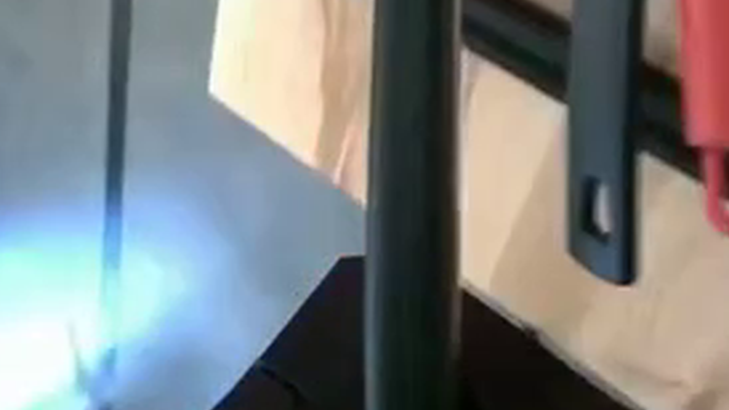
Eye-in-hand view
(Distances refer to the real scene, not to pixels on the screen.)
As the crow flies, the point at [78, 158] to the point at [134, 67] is 0.48 m.
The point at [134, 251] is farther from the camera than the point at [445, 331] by 2.32 m.
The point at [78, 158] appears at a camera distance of 2.37 m.
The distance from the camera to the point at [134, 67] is 2.01 m.
